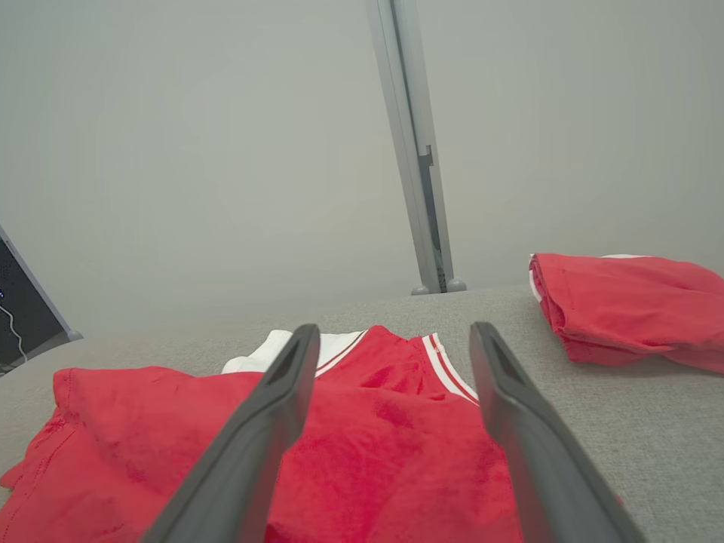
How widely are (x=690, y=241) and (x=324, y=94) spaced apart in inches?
27.34

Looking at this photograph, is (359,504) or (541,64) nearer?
(359,504)

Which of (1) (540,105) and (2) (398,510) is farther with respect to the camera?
(1) (540,105)

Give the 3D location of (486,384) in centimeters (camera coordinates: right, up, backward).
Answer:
(3.0, -2.7, -8.8)

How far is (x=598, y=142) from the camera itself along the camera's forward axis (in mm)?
587

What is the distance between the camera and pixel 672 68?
0.516 meters

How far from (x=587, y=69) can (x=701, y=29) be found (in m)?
0.159

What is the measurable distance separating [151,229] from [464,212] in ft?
2.181

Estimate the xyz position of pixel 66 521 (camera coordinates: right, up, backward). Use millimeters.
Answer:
(-194, -164, -249)

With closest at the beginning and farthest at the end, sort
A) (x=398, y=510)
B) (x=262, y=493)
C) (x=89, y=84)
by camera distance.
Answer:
(x=262, y=493), (x=398, y=510), (x=89, y=84)

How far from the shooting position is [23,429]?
1.289 ft

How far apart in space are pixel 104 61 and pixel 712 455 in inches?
37.93

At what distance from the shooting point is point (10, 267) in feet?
4.614

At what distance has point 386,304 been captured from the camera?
18.13 inches

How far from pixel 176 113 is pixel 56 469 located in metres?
0.625

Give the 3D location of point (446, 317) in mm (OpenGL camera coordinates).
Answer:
(89, -49, -392)

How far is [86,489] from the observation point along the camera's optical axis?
0.264 m

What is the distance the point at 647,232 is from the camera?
0.628 meters

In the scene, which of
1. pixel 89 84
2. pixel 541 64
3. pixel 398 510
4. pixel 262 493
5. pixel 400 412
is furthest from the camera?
pixel 89 84

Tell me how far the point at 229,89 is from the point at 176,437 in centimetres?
61.6

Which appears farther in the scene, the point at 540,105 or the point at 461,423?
the point at 540,105

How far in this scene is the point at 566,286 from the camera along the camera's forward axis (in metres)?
0.277

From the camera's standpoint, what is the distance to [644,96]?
1.777 ft
